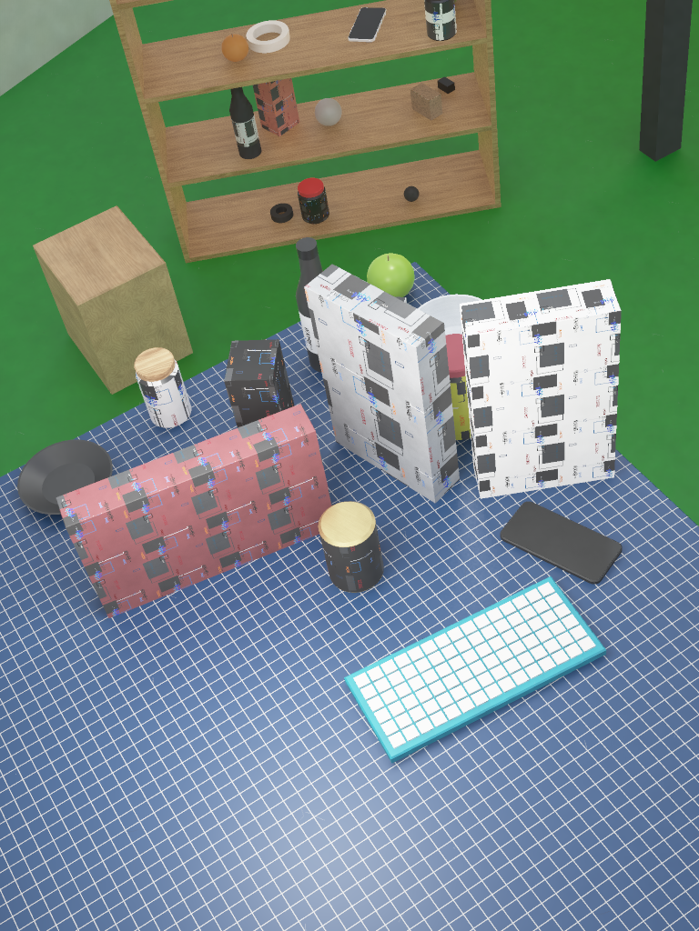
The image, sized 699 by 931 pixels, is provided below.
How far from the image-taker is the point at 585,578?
172.0 cm

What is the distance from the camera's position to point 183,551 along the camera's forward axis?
68.69 inches

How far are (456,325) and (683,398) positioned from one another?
1265 mm

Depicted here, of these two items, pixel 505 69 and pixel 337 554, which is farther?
pixel 505 69

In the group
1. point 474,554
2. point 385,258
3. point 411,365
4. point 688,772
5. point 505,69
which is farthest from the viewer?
point 505,69

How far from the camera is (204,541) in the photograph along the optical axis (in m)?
1.747

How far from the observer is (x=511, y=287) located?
346.7 cm

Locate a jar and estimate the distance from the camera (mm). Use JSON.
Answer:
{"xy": [162, 387], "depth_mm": 1923}

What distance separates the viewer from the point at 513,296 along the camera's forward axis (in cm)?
162.7

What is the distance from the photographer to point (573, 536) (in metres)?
1.763

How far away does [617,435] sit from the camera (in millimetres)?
3101

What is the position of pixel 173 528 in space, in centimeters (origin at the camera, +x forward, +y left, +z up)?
(170.6, 22.6, -8.1)

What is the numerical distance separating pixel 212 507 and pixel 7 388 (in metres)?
1.912

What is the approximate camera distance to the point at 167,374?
1914 millimetres

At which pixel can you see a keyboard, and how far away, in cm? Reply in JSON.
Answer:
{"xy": [472, 668], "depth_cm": 164.3}

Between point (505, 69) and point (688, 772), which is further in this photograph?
point (505, 69)

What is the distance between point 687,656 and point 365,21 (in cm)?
224.2

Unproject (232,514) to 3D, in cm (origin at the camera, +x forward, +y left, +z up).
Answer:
(173.0, 15.2, -6.3)

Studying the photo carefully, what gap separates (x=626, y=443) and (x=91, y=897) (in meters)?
1.896
